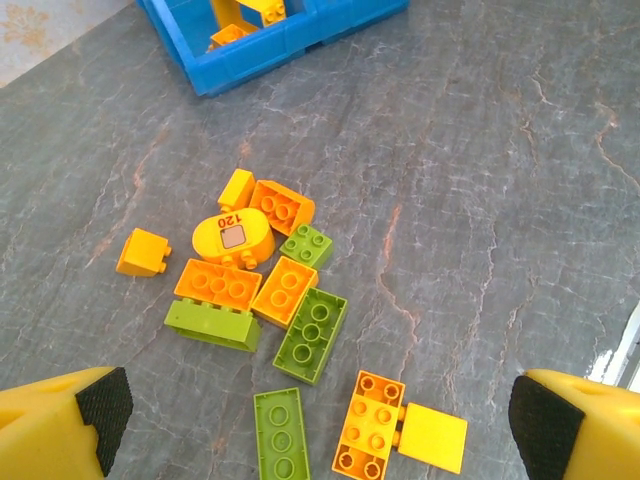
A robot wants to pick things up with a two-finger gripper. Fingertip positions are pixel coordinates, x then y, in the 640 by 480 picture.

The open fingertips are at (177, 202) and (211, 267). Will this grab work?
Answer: No

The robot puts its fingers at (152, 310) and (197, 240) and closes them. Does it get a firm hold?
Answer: No

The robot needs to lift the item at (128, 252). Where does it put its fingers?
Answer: [[136, 286], [153, 231]]

